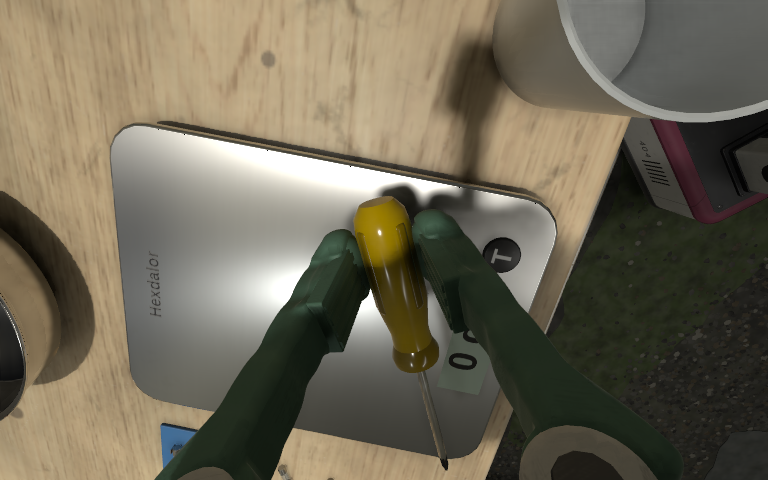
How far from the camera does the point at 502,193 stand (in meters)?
0.155

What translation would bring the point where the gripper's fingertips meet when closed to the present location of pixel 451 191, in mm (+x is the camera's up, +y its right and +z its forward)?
(27, 28, 21)

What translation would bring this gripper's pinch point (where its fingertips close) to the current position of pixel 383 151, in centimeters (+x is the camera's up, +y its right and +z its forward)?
(4.9, -0.3, 3.4)

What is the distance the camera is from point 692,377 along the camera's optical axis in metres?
1.167

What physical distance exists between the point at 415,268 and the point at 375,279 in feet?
0.051

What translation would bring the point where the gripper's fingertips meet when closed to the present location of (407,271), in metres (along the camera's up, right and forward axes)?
(-0.007, 0.006, -0.012)

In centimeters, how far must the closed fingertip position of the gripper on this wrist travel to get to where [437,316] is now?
6.1

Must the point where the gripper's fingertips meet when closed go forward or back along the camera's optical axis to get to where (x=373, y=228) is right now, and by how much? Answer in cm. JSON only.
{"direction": "back", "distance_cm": 1.8}

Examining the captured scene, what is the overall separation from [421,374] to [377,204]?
79 mm

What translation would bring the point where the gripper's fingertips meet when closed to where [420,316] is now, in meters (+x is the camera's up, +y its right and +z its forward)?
(-0.025, 0.011, -0.004)

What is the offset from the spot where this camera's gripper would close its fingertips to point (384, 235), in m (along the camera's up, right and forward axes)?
(0.006, -0.003, -0.018)

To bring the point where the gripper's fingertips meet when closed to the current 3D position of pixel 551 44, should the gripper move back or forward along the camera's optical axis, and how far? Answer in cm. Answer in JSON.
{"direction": "back", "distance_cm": 5.0}

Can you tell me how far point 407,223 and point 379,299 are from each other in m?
0.031

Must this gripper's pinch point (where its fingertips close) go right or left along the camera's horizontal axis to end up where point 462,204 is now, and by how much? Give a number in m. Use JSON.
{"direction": "right", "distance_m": 0.034}

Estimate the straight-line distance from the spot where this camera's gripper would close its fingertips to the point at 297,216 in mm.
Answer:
57

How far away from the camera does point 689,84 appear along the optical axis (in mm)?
106

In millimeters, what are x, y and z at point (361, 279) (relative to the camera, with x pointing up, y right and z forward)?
(-15, -9, 131)

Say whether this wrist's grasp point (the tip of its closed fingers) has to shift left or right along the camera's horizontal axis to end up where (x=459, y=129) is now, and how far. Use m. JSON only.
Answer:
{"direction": "right", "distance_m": 0.034}

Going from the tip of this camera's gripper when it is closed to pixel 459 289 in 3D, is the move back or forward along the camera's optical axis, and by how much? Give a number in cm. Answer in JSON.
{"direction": "back", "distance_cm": 4.0}

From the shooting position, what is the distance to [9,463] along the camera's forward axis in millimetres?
273
